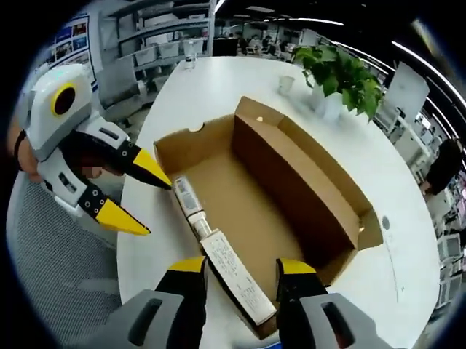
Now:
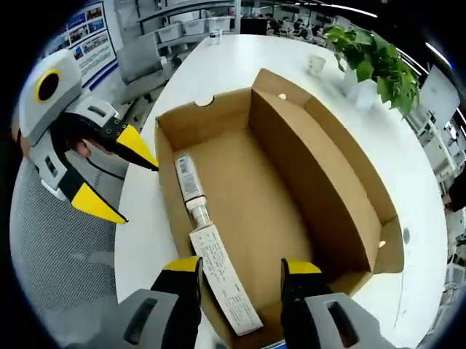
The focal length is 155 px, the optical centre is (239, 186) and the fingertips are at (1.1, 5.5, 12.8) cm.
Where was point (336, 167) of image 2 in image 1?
[312, 175]
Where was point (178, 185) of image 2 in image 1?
[178, 203]
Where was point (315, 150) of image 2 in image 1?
[292, 162]
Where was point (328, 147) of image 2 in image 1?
[303, 158]
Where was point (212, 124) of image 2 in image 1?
[203, 147]
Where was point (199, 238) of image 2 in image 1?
[209, 243]
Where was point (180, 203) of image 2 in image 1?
[184, 218]
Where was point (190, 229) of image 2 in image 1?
[195, 240]
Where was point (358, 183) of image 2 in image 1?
[332, 186]
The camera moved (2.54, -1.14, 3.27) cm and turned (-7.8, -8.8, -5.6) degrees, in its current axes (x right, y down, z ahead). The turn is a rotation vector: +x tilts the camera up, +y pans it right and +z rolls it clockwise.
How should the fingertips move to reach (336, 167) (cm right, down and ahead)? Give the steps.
In image 1: (312, 175)
Lens distortion: too large to triangulate
Estimated depth ~ 17.7 cm
Right of the camera ~ 13.0 cm
Down from the camera ~ -2.6 cm
From the fingertips = (right, down, depth) - fingertips = (13.0, -2.6, 17.7) - (1.1, 5.5, 12.8) = (11.9, -8.1, 4.9) cm
If I closed now, would that point be between the fingertips? no
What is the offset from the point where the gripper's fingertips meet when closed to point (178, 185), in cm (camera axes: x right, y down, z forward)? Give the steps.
In image 1: (178, 203)
Lens distortion: small
Without the rotation = (178, 203) rotated by (7.8, 8.8, 5.6) degrees = (204, 177)
Shift in x = 204 - 178 = 26 px
Pixels from centre = 204 - 239 = -35 px
Depth = (focal length * move right - pixels from centre * move ahead) / shift = (155 * 2.54 - (-35) * 3.27) / 26 = (393.7 - (-114.45)) / 26 = 508.15 / 26 = 19.5 cm
Right of the camera ~ -8.2 cm
Down from the camera ~ -0.1 cm
From the fingertips = (right, down, depth) - fingertips = (-8.2, -0.1, 19.5) - (1.1, 5.5, 12.8) = (-9.3, -5.6, 6.7) cm
If I closed now, would that point be between the fingertips? no
